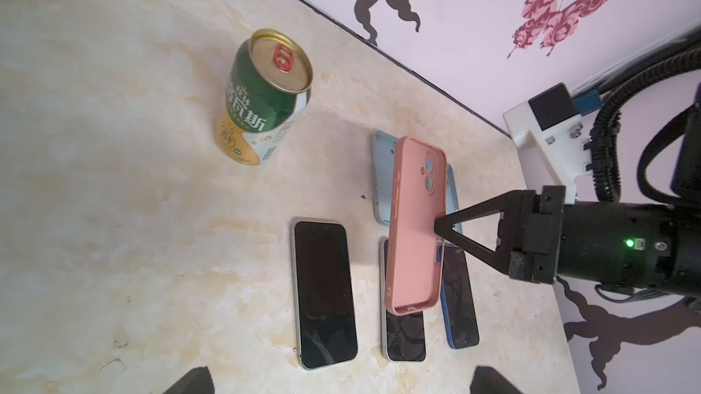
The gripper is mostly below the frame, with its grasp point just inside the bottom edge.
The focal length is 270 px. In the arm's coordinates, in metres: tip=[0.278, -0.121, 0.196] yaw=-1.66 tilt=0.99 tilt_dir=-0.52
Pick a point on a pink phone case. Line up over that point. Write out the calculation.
Pink phone case: at (413, 273)
Going straight down, the gripper lands at: (225, 365)
Error right in the image ≈ 0.142 m
Error up in the image ≈ 0.075 m
Image right, in the arm's axes = (cos(yaw), sin(yaw)) = (cos(-1.66), sin(-1.66)) = (-0.089, -0.996)
Image up, in the arm's axes = (-sin(yaw), cos(yaw)) = (0.996, -0.089)
Move = error right * image right + error up * image up = 0.142 * (-0.089, -0.996) + 0.075 * (0.996, -0.089) = (0.062, -0.148) m
Target = tip + move = (0.278, -0.121) + (0.062, -0.148) = (0.340, -0.269) m
Length of the move = sqrt(0.062^2 + (-0.148)^2) = 0.160 m
Lined up already (within 0.02 m)? 0.160 >= 0.02, so no
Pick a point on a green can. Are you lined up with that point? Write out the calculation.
Green can: at (269, 86)
Going straight down, the gripper lands at: (225, 365)
Error right in the image ≈ -0.020 m (measured parallel to the ground, though from here the point appears right of the landing spot)
Error up in the image ≈ 0.185 m
Image right, in the arm's axes = (cos(yaw), sin(yaw)) = (cos(-1.66), sin(-1.66)) = (-0.089, -0.996)
Image up, in the arm's axes = (-sin(yaw), cos(yaw)) = (0.996, -0.089)
Move = error right * image right + error up * image up = -0.020 * (-0.089, -0.996) + 0.185 * (0.996, -0.089) = (0.186, 0.003) m
Target = tip + move = (0.278, -0.121) + (0.186, 0.003) = (0.464, -0.118) m
Length of the move = sqrt(0.186^2 + 0.003^2) = 0.186 m
Lined up (within 0.02 m)? 0.186 >= 0.02, so no
